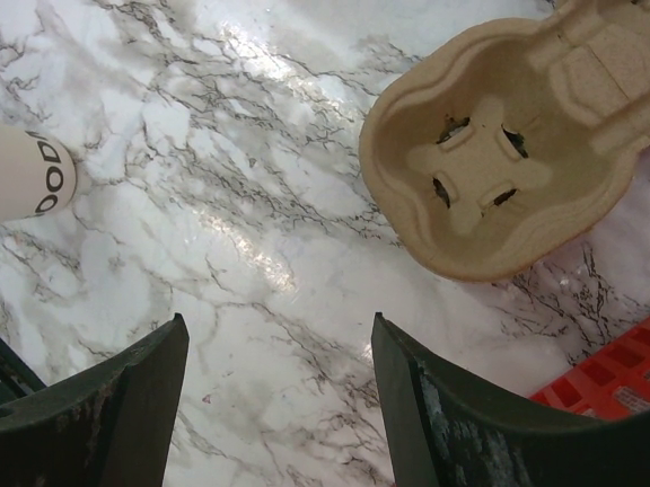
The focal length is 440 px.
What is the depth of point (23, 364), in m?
0.403
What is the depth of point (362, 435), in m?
0.311
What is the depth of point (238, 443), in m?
0.343
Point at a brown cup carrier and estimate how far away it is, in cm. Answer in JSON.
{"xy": [504, 143], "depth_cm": 23.2}
